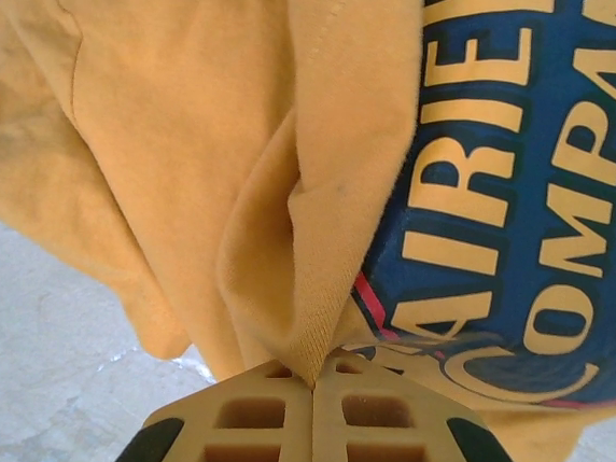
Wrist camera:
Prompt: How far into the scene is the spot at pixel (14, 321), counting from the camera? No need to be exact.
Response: approx. 8 in

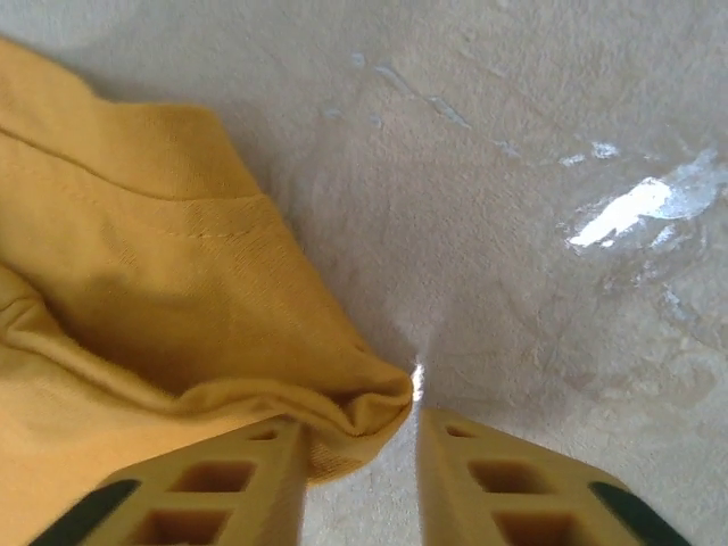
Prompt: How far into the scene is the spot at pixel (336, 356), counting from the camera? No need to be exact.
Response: approx. 3 in

